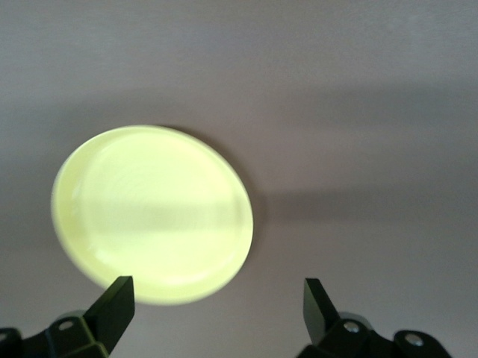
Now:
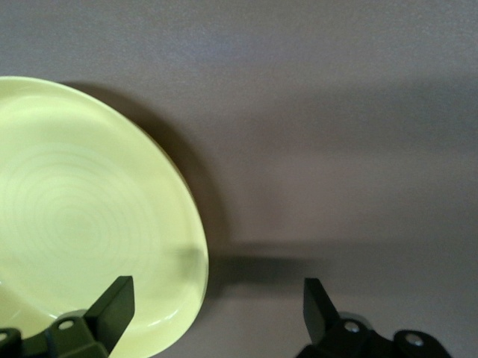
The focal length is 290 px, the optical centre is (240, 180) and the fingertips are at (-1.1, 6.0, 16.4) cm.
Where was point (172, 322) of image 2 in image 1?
[231, 263]
